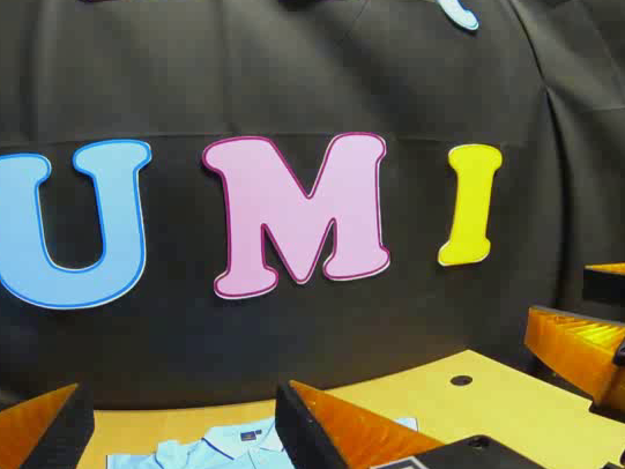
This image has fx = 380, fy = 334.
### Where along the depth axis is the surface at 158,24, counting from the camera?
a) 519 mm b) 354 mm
a) 519 mm

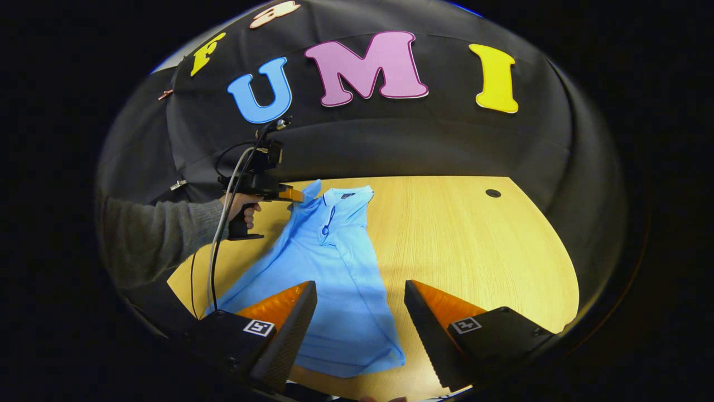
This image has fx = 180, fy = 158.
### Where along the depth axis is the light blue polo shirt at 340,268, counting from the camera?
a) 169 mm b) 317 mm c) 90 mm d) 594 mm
b) 317 mm

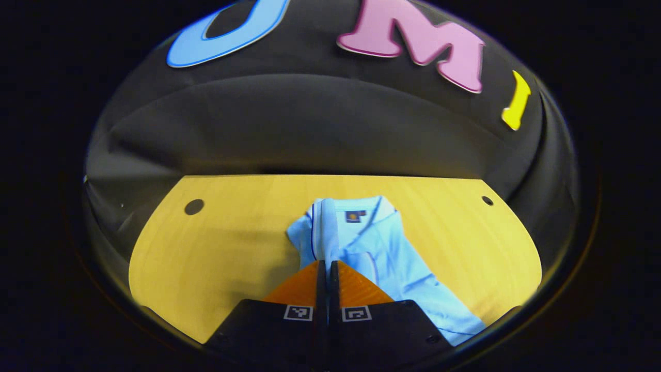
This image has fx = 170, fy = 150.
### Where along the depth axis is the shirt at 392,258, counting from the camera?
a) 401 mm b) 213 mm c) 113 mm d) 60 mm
b) 213 mm

